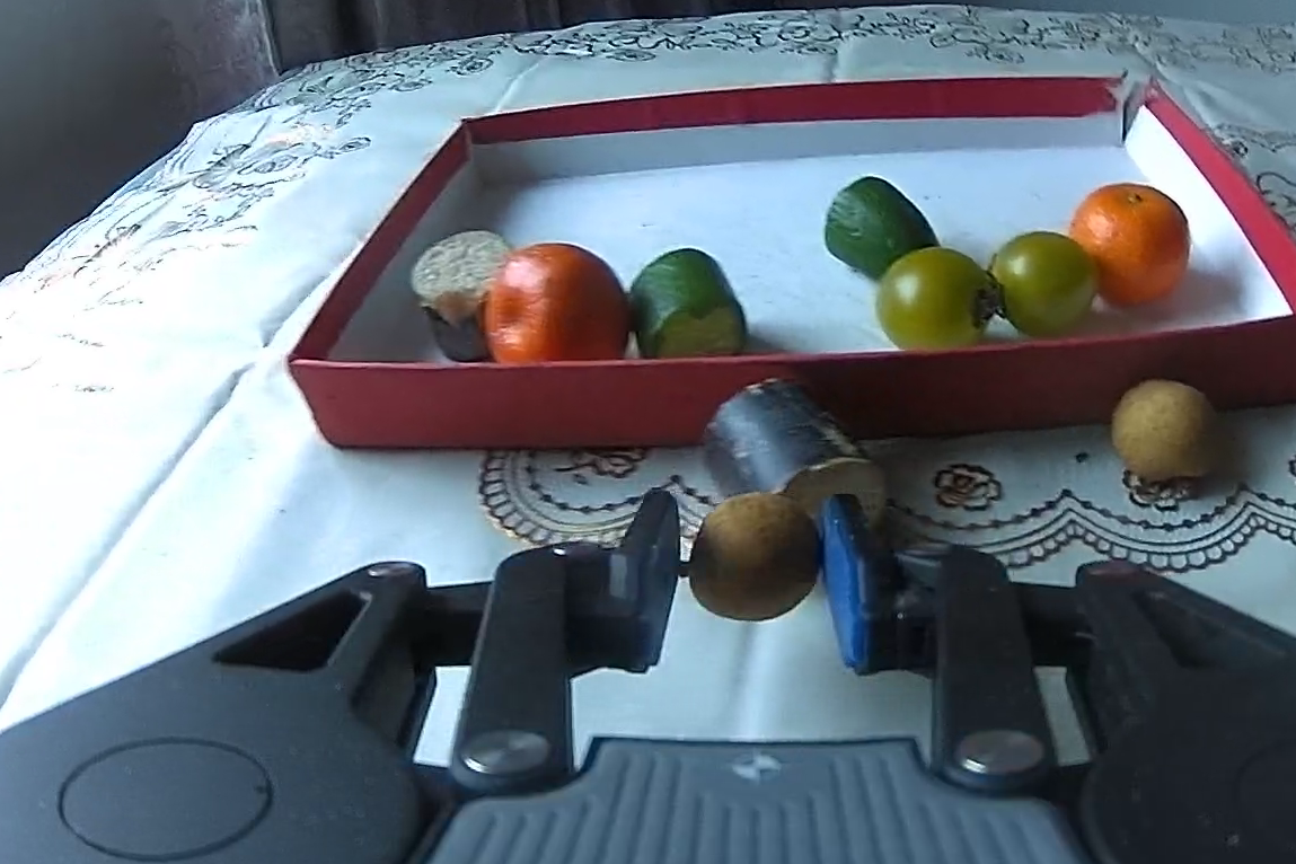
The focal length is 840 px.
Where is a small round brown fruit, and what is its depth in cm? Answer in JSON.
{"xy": [756, 550], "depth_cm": 13.2}
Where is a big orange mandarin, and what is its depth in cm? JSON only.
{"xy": [1131, 230], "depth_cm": 25.2}
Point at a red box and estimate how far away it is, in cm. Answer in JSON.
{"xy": [737, 174], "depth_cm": 36.4}
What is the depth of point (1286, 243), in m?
0.24
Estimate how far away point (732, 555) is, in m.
0.13
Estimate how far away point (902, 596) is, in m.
0.10
